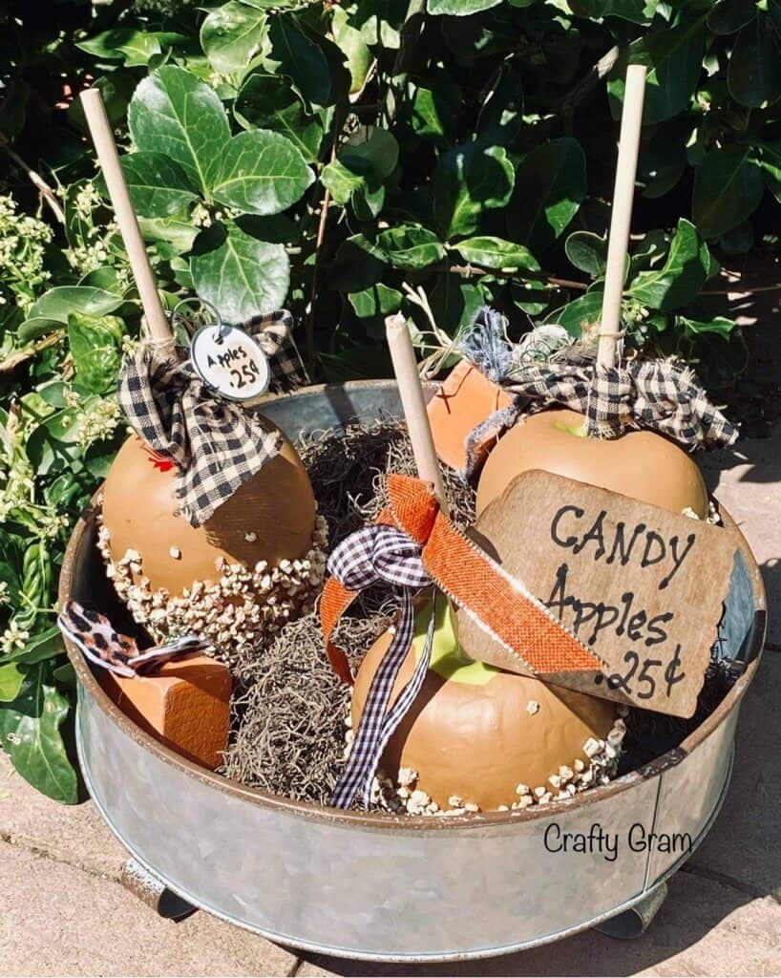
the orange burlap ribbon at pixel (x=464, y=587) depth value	25.5 inches
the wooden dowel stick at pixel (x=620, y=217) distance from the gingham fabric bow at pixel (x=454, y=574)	7.0 inches
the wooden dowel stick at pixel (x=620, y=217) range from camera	28.0 inches
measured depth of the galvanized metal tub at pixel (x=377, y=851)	25.5 inches
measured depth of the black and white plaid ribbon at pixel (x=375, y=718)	26.5 inches
